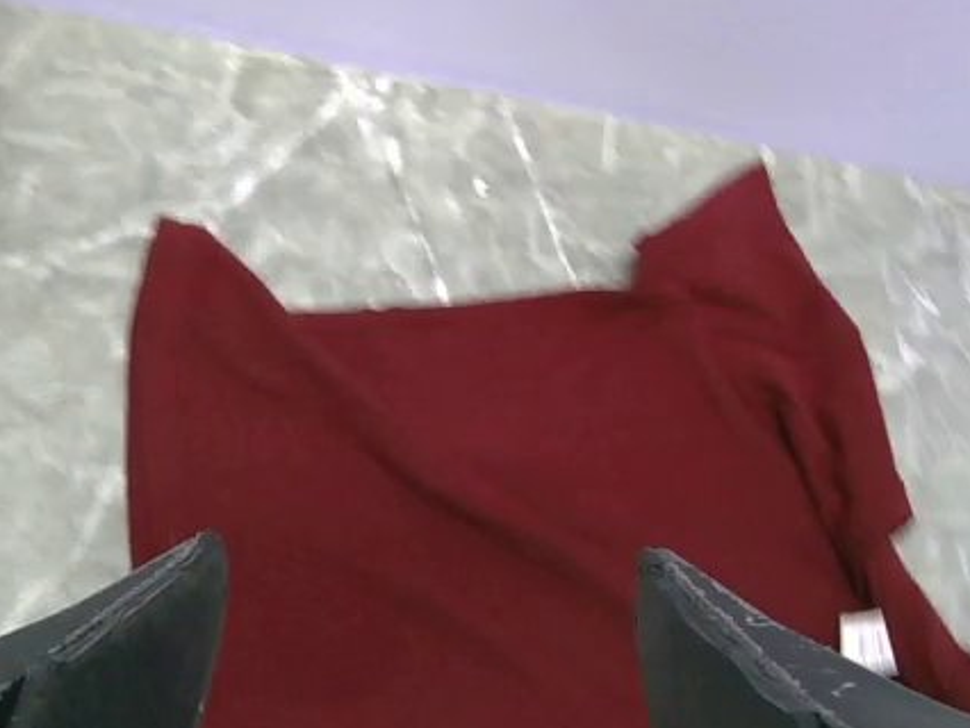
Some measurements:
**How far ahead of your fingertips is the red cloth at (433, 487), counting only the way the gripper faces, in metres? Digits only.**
0.214

